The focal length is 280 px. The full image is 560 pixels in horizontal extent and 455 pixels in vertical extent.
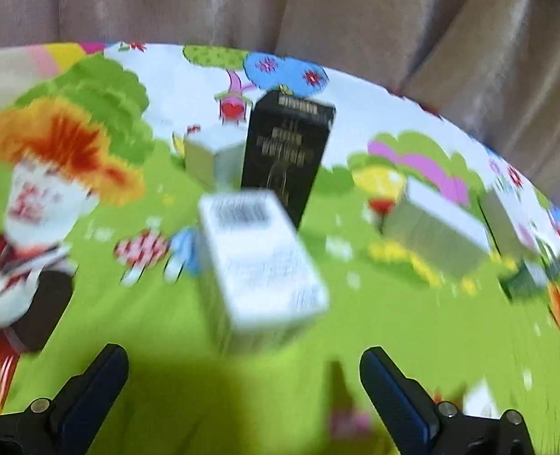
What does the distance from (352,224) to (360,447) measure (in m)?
0.153

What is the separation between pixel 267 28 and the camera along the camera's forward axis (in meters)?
0.298

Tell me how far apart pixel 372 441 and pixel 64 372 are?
0.496 feet

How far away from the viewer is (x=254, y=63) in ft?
0.975

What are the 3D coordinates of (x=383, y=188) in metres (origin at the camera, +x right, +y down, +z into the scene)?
(0.102, -0.040, 0.261)

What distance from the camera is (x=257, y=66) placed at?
11.70 inches

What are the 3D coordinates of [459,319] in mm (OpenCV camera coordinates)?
(134, 60, 166)

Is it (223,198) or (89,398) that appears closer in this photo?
(89,398)

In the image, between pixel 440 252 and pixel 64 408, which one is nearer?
pixel 64 408

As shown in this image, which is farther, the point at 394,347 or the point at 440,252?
the point at 440,252

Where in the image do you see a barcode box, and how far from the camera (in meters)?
(257, 264), 0.109 meters

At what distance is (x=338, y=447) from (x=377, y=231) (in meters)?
0.157

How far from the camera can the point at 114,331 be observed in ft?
0.364

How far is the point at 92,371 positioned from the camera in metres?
0.068

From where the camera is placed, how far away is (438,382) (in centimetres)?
12.8

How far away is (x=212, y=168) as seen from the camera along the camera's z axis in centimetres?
18.8

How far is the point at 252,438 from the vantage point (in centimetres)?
9.2

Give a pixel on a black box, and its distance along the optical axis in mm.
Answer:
[287,151], 134 mm

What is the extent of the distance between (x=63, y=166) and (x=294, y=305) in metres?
0.177
